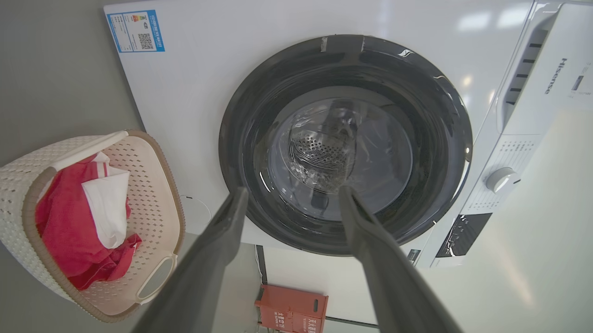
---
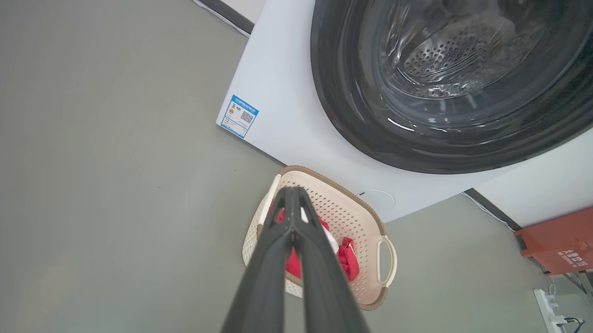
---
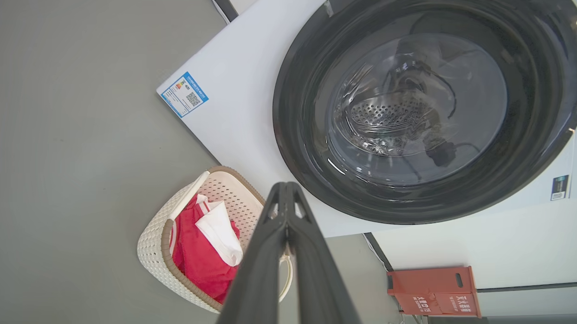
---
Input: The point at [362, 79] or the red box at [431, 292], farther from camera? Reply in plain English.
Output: Of the point at [362, 79] and the red box at [431, 292], the one sitting further away is the red box at [431, 292].
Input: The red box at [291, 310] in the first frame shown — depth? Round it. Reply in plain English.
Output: The distance between the lens and the red box at [291, 310] in the first frame shown is 1.38 m.
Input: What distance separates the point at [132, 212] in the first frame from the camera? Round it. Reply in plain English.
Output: The distance between the camera and the point at [132, 212] in the first frame comes out to 0.50 m.
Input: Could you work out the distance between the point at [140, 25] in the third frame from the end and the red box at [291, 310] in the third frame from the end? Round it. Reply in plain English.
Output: Measured in 3D, the distance from the point at [140, 25] in the third frame from the end to the red box at [291, 310] in the third frame from the end is 1.57 m.
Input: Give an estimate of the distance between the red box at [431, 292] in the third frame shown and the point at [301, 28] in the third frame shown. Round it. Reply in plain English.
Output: From the red box at [431, 292] in the third frame shown to the point at [301, 28] in the third frame shown it is 1.53 m.
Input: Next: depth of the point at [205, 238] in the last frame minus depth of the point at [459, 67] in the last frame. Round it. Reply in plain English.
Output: Along the depth axis, the point at [205, 238] in the last frame lies beyond the point at [459, 67] in the last frame by 0.10 m.
